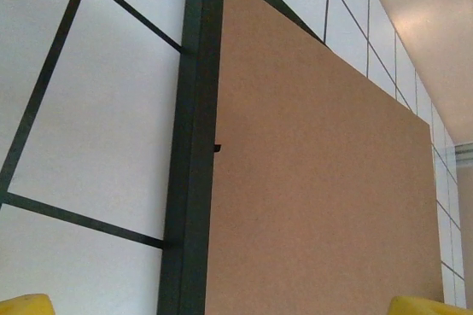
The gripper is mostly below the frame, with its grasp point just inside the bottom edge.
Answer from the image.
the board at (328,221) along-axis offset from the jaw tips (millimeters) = 129
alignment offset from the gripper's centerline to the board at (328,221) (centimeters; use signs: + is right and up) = [+8, -5]
